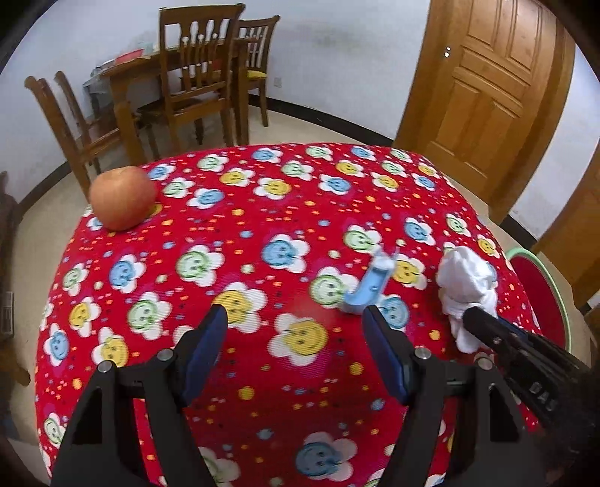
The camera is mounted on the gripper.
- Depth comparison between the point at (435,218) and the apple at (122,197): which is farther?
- The point at (435,218).
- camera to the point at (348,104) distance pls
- 57.6 in.
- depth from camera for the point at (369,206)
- 9.5 in.
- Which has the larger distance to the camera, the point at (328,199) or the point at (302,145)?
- The point at (302,145).
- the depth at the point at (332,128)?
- 65.6 in.
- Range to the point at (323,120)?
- 65.4 in.
